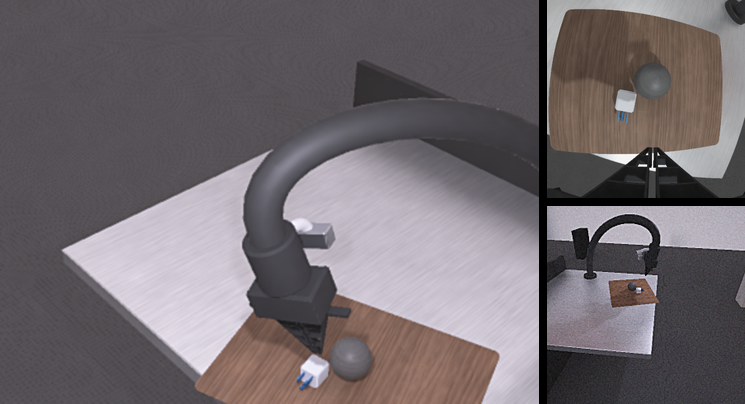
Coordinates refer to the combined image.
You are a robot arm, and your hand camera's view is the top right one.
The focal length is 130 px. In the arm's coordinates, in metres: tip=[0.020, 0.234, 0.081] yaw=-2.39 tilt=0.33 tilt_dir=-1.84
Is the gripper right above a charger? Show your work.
Charger: at (625, 103)
Spot straight below the gripper: (636, 127)
Error right in the image: about -0.022 m
Error up in the image: about 0.042 m
Image right, in the arm's axes = (cos(yaw), sin(yaw)) = (cos(-2.39), sin(-2.39)) = (-0.731, -0.683)
Image up, in the arm's axes = (-sin(yaw), cos(yaw)) = (0.683, -0.731)
Move = error right * image right + error up * image up = -0.022 * (-0.731, -0.683) + 0.042 * (0.683, -0.731) = (0.045, -0.016) m
New position = tip + move = (0.020, 0.234) + (0.045, -0.016) = (0.065, 0.218) m
Distance to move = sqrt(0.045^2 + (-0.016)^2) = 0.048 m
Lined up (within 0.02 m)? 0.048 >= 0.02, so no
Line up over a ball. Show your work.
Ball: at (652, 81)
Spot straight below the gripper: (636, 127)
Error right in the image: about 0.010 m
Error up in the image: about 0.072 m
Image right, in the arm's axes = (cos(yaw), sin(yaw)) = (cos(-2.39), sin(-2.39)) = (-0.731, -0.683)
Image up, in the arm's axes = (-sin(yaw), cos(yaw)) = (0.683, -0.731)
Move = error right * image right + error up * image up = 0.010 * (-0.731, -0.683) + 0.072 * (0.683, -0.731) = (0.042, -0.059) m
New position = tip + move = (0.020, 0.234) + (0.042, -0.059) = (0.062, 0.175) m
Distance to move = sqrt(0.042^2 + (-0.059)^2) = 0.072 m
Lined up before the move (within 0.02 m)? 0.072 >= 0.02, so no
